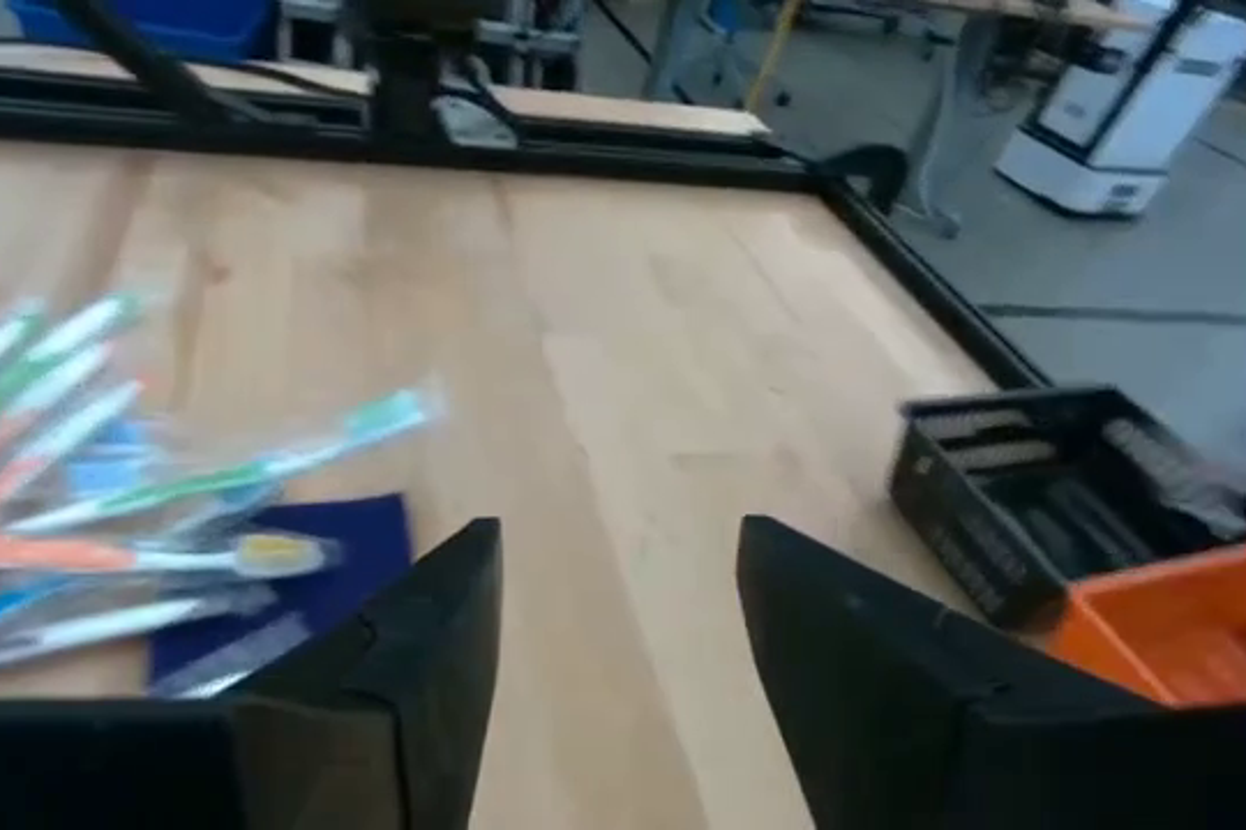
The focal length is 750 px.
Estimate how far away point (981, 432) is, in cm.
38.9
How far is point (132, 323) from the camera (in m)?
0.384
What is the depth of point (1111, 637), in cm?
27.0
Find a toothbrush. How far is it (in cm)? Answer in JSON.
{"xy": [395, 413], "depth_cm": 30.7}
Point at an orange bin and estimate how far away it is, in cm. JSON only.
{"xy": [1171, 623], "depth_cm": 32.9}
